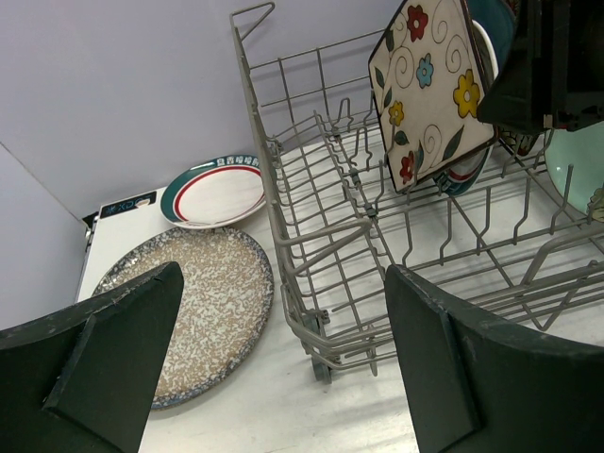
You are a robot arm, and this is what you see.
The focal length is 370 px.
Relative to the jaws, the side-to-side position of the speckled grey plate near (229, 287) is 85 millimeters to the left.
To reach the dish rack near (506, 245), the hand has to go right.
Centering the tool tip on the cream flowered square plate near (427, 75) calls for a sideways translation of 155 millimeters to the right.
